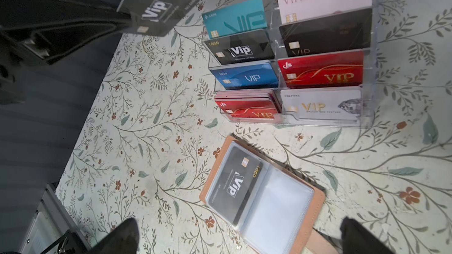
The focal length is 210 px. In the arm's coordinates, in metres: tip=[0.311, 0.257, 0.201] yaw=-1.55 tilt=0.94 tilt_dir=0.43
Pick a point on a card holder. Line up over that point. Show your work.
Card holder: at (318, 197)
Spot straight below the gripper: (311, 209)
Gap right in the picture ≈ 0.010 m
Gap up in the picture ≈ 0.014 m
Picture right, in the arm's axes = (cos(yaw), sin(yaw)) = (cos(-1.55), sin(-1.55)) = (0.021, -1.000)
Picture up, in the arm's axes = (-sin(yaw), cos(yaw)) = (1.000, 0.021)
Move = gap right × picture right + gap up × picture up = 0.010 × (0.021, -1.000) + 0.014 × (1.000, 0.021) = (0.014, -0.010) m
Target = tip + move = (0.311, 0.257) + (0.014, -0.010) = (0.325, 0.247) m
Length of the move = √(0.014² + (-0.010)²) = 0.017 m
Lined up before moving (within 0.02 m)? 0.017 < 0.02, so yes
